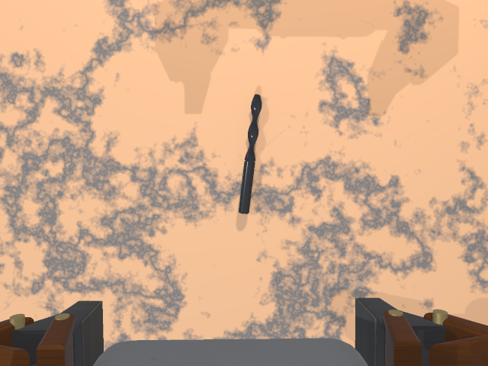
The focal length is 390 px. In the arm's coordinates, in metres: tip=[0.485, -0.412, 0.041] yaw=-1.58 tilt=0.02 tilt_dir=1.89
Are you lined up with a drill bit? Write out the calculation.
Drill bit: pixel (250, 158)
Where the gripper would land: (232, 258)
Error right in the image ≈ 0.012 m
Error up in the image ≈ 0.068 m
Image right, in the arm's axes = (cos(yaw), sin(yaw)) = (cos(-1.58), sin(-1.58)) = (-0.009, -1.000)
Image up, in the arm's axes = (-sin(yaw), cos(yaw)) = (1.000, -0.009)
Move = error right × image right + error up × image up = 0.012 × (-0.009, -1.000) + 0.068 × (1.000, -0.009) = (0.068, -0.013) m
New position = tip + move = (0.485, -0.412) + (0.068, -0.013) = (0.553, -0.425) m
Distance to move = √(0.068² + (-0.013)²) = 0.069 m
Lined up (within 0.02 m)? 0.069 ≥ 0.02, so no
